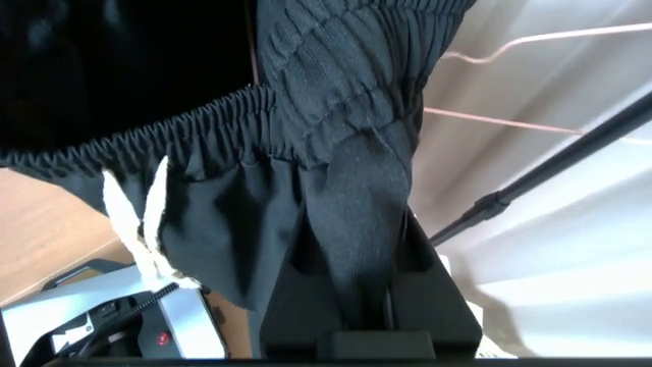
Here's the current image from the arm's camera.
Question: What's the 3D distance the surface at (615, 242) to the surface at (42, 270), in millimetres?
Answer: The straight-line distance between the surface at (615, 242) and the surface at (42, 270) is 1580 millimeters.

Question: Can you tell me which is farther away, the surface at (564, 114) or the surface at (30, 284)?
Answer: Of the surface at (564, 114) and the surface at (30, 284), the more remote from the camera is the surface at (30, 284).

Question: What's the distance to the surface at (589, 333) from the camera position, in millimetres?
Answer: The surface at (589, 333) is at a depth of 824 millimeters.

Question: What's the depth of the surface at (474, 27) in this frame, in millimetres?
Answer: From the lens, the surface at (474, 27) is about 667 millimeters away.

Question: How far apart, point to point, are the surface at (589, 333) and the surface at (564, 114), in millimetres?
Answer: The distance from the surface at (589, 333) to the surface at (564, 114) is 598 millimeters.

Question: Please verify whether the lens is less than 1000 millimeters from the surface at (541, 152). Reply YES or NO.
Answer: YES.

